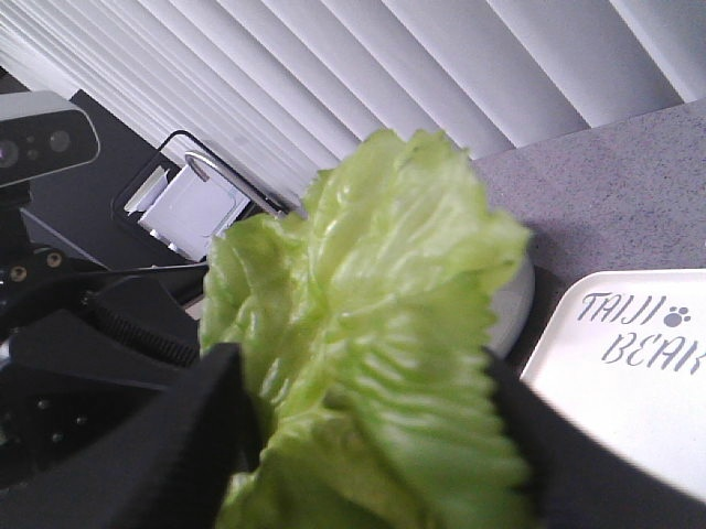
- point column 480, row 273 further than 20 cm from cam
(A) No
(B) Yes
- (A) No
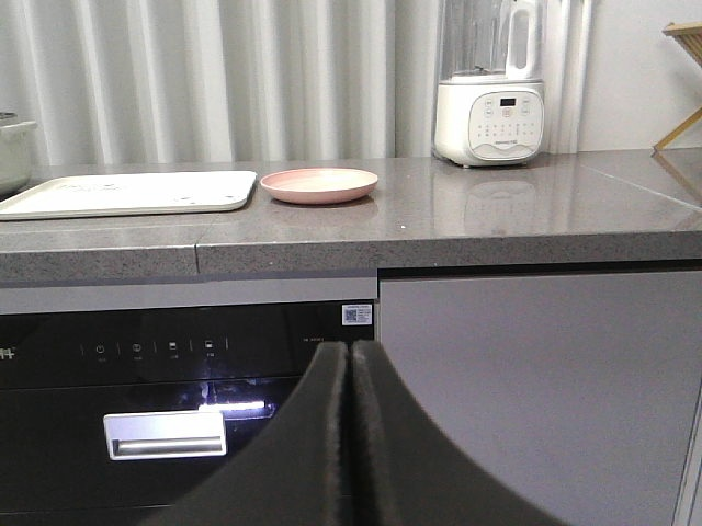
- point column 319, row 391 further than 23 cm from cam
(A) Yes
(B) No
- (B) No
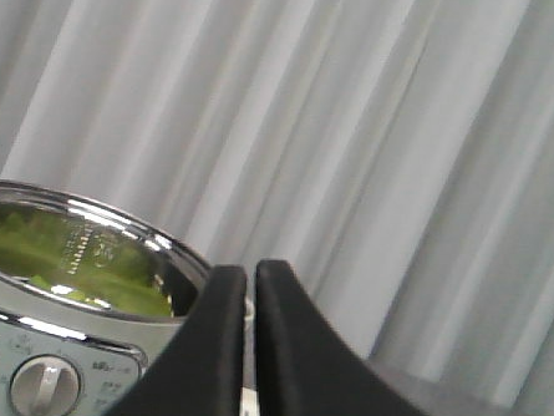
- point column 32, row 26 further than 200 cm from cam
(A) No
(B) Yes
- (A) No
